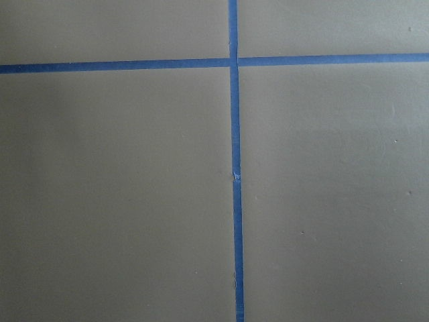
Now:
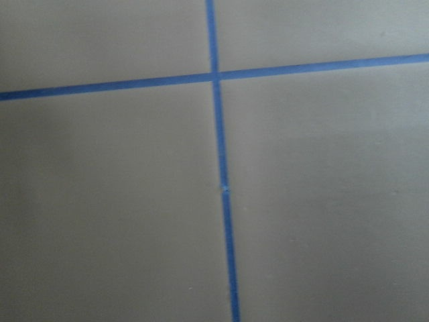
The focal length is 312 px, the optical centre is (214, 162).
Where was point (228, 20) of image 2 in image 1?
[251, 4]
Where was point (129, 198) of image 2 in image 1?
[139, 180]
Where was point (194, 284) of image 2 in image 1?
[199, 270]
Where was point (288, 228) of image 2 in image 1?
[297, 220]
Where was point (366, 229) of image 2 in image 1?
[376, 226]
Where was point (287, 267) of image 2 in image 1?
[294, 259]
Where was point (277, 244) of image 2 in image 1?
[285, 236]
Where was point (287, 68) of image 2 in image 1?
[308, 57]
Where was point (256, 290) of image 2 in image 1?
[261, 279]
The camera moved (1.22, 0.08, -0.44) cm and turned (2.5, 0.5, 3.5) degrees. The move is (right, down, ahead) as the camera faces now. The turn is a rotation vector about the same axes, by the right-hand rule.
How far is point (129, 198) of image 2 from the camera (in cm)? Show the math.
In image 1: (139, 180)
Lens distortion: small
With the camera's turn undone = (139, 180) rotated by (-2.5, -0.5, -3.5) degrees = (137, 198)
Shift in x = 137 - 129 = 8 px, too small to triangulate
Estimated depth ~ 37.4 cm
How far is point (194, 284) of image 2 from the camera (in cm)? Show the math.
In image 1: (199, 270)
Lens distortion: small
With the camera's turn undone = (199, 270) rotated by (-2.5, -0.5, -3.5) degrees = (203, 286)
Shift in x = 203 - 194 = 9 px, too small to triangulate
Estimated depth ~ 37.8 cm
